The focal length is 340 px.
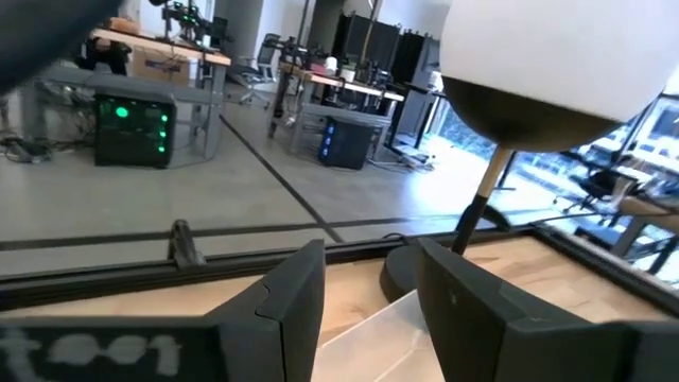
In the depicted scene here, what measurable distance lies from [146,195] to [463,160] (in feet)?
13.596

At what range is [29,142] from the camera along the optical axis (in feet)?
7.328

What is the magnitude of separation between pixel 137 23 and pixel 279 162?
1557mm

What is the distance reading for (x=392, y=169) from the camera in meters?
4.194

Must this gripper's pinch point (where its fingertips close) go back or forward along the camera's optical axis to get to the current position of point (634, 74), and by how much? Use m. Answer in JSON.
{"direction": "forward", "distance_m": 0.135}

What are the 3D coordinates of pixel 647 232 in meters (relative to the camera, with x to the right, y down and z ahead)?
(1.719, 0.216, 1.909)

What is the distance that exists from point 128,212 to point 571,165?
163.59 inches

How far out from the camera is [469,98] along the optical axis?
307mm

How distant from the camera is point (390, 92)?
12.365 feet

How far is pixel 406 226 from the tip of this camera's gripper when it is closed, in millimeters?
2751

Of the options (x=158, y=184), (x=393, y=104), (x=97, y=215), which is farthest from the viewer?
(x=393, y=104)

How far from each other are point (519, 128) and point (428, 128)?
4.919 m

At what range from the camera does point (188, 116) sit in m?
3.239

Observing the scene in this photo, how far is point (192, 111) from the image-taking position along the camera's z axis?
3157 millimetres

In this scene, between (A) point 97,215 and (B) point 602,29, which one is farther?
(A) point 97,215

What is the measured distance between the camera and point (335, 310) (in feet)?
1.180

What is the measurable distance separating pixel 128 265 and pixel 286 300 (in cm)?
31.1

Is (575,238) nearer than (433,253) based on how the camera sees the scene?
No

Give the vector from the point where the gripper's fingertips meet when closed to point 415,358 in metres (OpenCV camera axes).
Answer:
(0.061, 0.138, 0.219)

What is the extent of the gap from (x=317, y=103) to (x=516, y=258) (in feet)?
11.367

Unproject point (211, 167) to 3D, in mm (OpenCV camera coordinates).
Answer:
(-1072, -225, 2829)

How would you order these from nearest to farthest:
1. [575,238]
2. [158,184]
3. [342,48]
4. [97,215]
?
[575,238] → [97,215] → [158,184] → [342,48]

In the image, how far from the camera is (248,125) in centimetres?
424.5

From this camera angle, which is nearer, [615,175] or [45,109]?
[45,109]

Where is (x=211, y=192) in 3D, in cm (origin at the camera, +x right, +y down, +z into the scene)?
(-91.8, -1.3, 242.3)

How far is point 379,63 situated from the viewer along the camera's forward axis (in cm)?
364.3

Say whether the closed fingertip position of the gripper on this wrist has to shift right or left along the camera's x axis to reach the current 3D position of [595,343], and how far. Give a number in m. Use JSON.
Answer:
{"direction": "right", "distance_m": 0.020}
